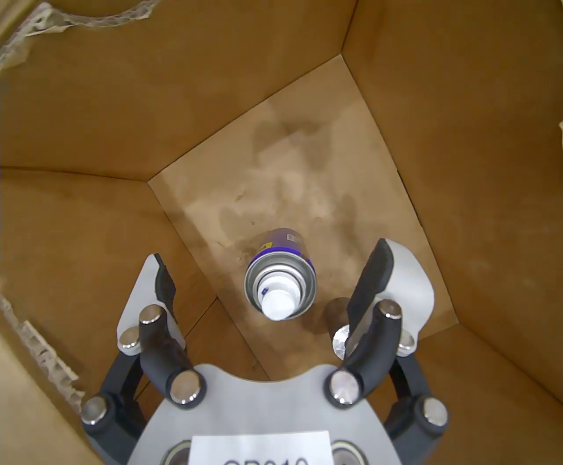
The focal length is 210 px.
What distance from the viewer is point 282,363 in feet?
0.79

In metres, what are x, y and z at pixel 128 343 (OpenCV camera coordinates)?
(-0.052, 0.040, 0.075)

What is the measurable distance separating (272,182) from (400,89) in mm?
123

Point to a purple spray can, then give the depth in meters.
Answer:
(281, 269), 0.117 meters

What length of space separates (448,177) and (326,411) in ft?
0.48

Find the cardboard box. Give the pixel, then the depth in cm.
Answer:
(88, 110), 10.1 cm

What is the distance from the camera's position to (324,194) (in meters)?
0.20

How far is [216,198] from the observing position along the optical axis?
0.710ft

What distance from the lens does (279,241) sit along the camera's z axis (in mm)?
144

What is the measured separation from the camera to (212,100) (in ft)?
0.49

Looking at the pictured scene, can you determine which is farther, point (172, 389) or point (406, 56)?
point (406, 56)

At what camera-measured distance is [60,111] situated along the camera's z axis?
0.303 feet

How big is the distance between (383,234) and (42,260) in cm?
24.9

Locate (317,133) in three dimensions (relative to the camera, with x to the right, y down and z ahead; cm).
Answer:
(4.0, -9.1, 19.6)

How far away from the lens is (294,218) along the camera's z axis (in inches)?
8.35

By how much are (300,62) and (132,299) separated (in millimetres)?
193

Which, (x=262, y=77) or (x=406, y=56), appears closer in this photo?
(x=406, y=56)

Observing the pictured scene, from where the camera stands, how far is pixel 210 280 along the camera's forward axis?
9.16 inches

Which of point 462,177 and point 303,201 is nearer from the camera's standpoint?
point 462,177
